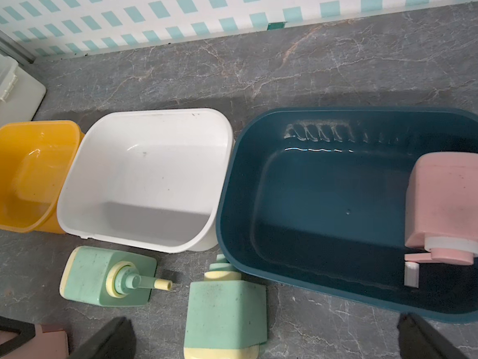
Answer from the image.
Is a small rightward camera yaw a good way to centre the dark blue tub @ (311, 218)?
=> yes
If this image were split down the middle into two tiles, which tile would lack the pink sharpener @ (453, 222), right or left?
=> left
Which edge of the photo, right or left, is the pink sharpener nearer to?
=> right
